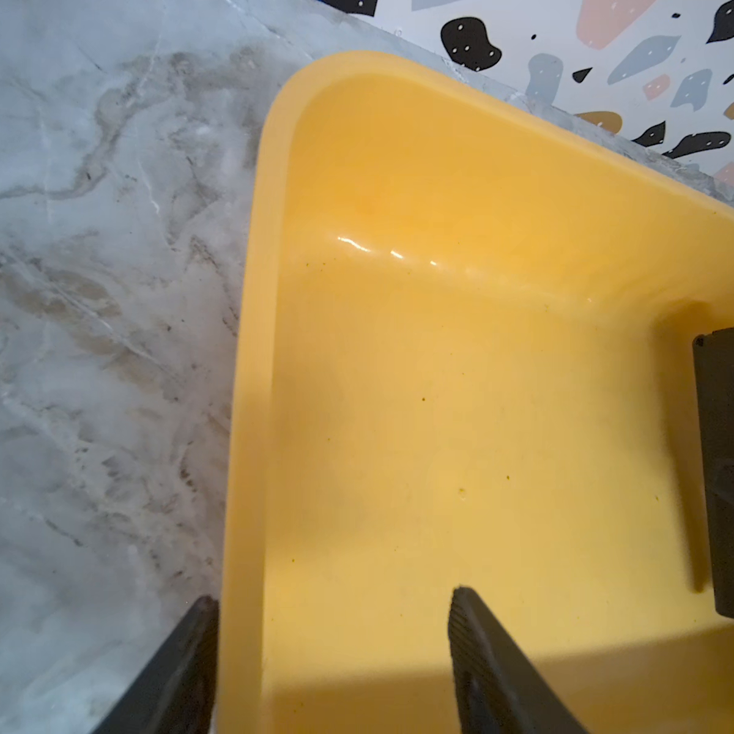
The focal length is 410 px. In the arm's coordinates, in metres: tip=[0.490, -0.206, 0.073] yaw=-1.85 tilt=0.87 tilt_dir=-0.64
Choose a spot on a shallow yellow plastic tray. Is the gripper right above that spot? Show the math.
Shallow yellow plastic tray: pixel (447, 159)
Where the gripper would land: (274, 590)
Offset right in the image ≈ 0.044 m
Offset up in the image ≈ 0.136 m
Image right, in the arm's axes = (cos(yaw), sin(yaw)) = (cos(-1.85), sin(-1.85)) = (-0.276, -0.961)
Image up, in the arm's axes = (-sin(yaw), cos(yaw)) = (0.961, -0.276)
Move = offset right · image right + offset up · image up = 0.044 · (-0.276, -0.961) + 0.136 · (0.961, -0.276) = (0.119, -0.080) m
New position = tip + move = (0.490, -0.206) + (0.119, -0.080) = (0.609, -0.286) m
Distance to move = √(0.119² + (-0.080)²) = 0.143 m
Lined up (within 0.02 m)? 0.143 ≥ 0.02, so no
